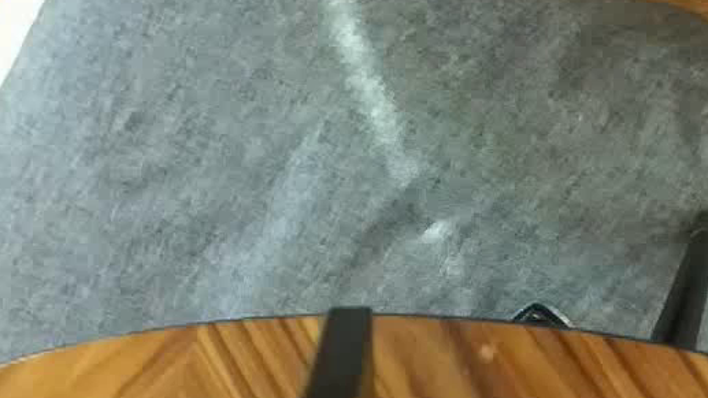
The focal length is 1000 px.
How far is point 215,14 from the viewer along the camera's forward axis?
0.769 meters

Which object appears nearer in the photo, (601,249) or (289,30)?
(601,249)

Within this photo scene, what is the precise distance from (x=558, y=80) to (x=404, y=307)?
0.657ft

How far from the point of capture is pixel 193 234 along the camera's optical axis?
2.549 feet

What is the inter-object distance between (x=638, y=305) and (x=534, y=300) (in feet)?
0.236

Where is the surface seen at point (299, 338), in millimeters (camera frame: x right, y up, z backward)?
(-14, -36, -262)

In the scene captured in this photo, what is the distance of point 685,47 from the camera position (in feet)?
2.487

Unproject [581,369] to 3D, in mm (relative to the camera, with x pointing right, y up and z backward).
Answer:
(56, -42, -243)

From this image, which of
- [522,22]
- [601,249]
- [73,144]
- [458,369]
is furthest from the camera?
[73,144]

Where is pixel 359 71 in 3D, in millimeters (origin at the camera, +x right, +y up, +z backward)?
(5, 92, -738)

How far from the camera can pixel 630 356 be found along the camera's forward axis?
24.0cm

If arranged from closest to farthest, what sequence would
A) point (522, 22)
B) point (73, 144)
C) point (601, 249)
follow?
point (601, 249) < point (522, 22) < point (73, 144)

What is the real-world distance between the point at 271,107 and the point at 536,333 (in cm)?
52.4

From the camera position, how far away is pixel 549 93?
2.375 ft

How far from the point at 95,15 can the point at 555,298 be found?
0.407 meters

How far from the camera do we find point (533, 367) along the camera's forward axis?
0.247m

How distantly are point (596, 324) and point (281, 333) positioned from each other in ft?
1.513

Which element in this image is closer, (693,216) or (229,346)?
(229,346)

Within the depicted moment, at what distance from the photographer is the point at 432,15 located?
75.0 cm

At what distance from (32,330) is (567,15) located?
1.600 ft

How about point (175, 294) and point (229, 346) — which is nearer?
point (229, 346)

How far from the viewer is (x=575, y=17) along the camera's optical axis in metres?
0.759

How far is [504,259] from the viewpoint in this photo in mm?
694
